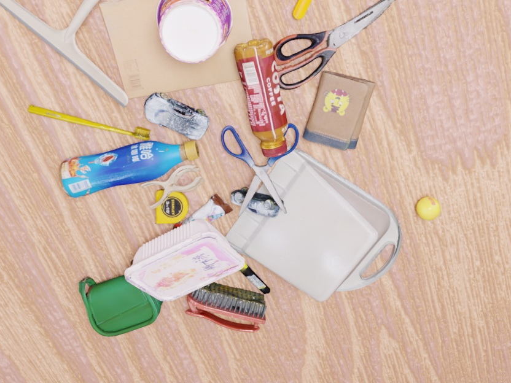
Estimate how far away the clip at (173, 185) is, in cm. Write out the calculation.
Edges: (150, 206), (202, 183)
Physical span across the view ≈ 9.2 cm
Apparent span = sqrt((202 - 150)^2 + (206 - 183)^2) = 57 px
Focal length ≈ 560 px
Depth = focal length * physical span / apparent span = 560 * 9.2 / 57 = 90.4 cm
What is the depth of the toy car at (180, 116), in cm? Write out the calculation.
Edges: (144, 102), (207, 129)
Physical span across the view ≈ 10.7 cm
Apparent span = sqrt((207 - 144)^2 + (129 - 102)^2) = 69 px
Depth = focal length * physical span / apparent span = 560 * 10.7 / 69 = 86.8 cm
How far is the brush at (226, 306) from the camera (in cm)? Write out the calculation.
Edges: (186, 298), (265, 315)
Physical span across the view ≈ 14.7 cm
Apparent span = sqrt((265 - 186)^2 + (315 - 298)^2) = 81 px
Depth = focal length * physical span / apparent span = 560 * 14.7 / 81 = 101.6 cm
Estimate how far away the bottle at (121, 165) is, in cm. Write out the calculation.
Edges: (60, 179), (197, 148)
Physical span across the view ≈ 22.4 cm
Apparent span = sqrt((197 - 60)^2 + (179 - 148)^2) = 140 px
Depth = focal length * physical span / apparent span = 560 * 22.4 / 140 = 89.6 cm
